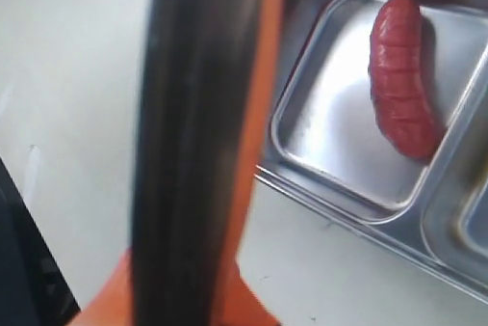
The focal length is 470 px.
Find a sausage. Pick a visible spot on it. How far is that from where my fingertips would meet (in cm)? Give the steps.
Where the fingertips would meet: at (180, 293), depth ≈ 12.0 cm
Sausage: at (399, 78), depth ≈ 27.0 cm
Ahead = object depth − fingertip depth = 27.0 − 12.0 = 15.0 cm
Right of the fingertips ≈ 12.3 cm
Down from the fingertips ≈ -8.3 cm
Straight-line distance = √(ahead² + right² + down²) = √(15.0² + 12.3² + (-8.3)²) = 21.1 cm
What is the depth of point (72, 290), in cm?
45.5
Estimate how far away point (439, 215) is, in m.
0.26
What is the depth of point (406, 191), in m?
0.28
